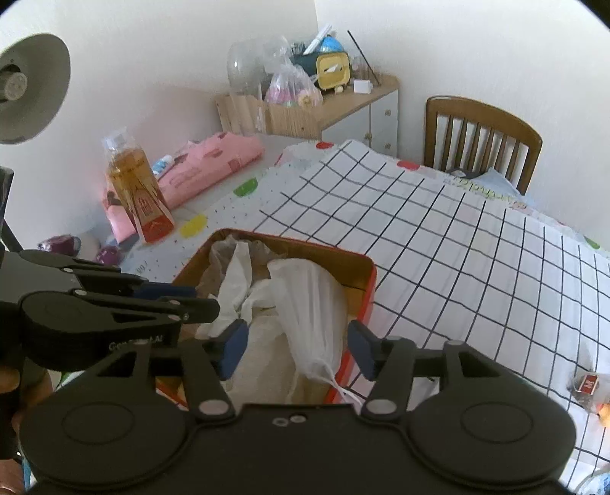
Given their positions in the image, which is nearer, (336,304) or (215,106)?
(336,304)

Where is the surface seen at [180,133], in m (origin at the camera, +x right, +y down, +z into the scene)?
(-0.331, -0.352, 0.682)

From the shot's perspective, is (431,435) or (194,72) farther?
(194,72)

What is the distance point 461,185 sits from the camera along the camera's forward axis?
0.426 metres

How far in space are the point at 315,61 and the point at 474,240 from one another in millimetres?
742

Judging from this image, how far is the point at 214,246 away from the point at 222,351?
216mm

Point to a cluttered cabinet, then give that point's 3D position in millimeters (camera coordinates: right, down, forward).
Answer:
[343, 103], at (126, -456, 728)

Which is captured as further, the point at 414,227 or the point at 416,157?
the point at 416,157

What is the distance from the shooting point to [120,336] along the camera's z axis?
4.01 inches

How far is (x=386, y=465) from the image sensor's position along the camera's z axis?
0.130 feet

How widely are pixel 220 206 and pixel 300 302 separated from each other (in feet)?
0.952

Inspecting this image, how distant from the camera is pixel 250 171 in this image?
1.751 feet

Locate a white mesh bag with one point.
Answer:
(309, 301)

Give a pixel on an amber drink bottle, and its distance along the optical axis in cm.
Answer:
[137,194], 36.2 cm

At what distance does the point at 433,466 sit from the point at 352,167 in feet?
1.586

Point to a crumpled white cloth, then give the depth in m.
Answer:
[236, 278], 0.288 m

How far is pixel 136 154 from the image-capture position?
341mm

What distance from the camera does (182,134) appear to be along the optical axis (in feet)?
2.257

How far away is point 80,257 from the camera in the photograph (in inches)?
15.51

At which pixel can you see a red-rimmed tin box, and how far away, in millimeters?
[305, 244], 281 millimeters

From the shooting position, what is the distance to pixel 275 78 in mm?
623

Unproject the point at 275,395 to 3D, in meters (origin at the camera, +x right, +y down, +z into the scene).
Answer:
(-0.017, 0.092, 0.178)
